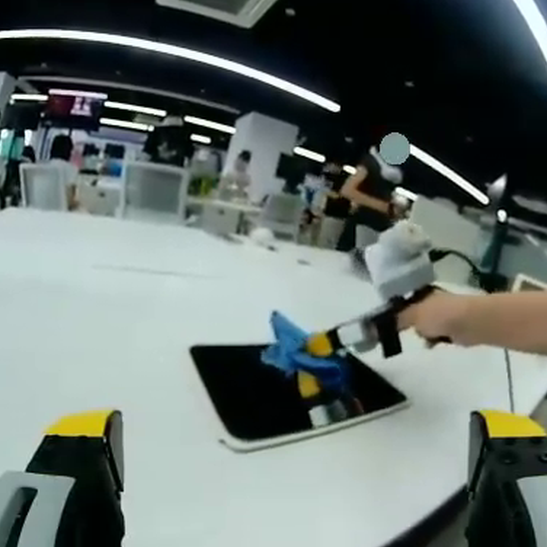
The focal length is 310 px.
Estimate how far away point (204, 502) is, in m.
0.160
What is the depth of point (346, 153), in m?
4.846
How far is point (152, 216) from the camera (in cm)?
183.7
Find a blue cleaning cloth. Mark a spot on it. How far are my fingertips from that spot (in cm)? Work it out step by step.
Where the fingertips would meet: pixel (283, 395), depth ~ 12.4 cm
Blue cleaning cloth: pixel (288, 357), depth ~ 37.0 cm
Forward = object depth - fingertip depth = 37.0 - 12.4 = 24.6 cm
Right of the fingertips ~ 0.2 cm
Down from the fingertips ~ 4.8 cm
Straight-line distance = sqrt(forward**2 + right**2 + down**2) = sqrt(24.6**2 + 0.2**2 + 4.8**2) = 25.1 cm
